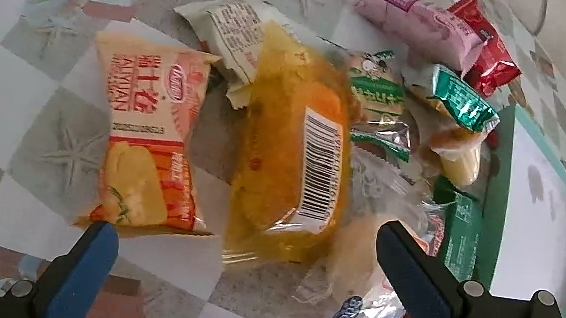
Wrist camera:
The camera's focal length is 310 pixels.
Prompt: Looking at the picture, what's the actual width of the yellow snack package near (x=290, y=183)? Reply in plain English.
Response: That'd be about 1.8 in.

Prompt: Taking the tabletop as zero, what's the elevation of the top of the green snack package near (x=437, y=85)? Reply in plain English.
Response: It reaches 1.8 in.

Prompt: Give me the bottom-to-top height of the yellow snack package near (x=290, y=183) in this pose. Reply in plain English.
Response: It's 1.9 in tall.

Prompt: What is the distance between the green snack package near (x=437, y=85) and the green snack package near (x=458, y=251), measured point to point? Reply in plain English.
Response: Best guess: 4.0 in.

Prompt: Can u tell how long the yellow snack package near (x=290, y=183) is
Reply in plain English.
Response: It's 3.7 in long.

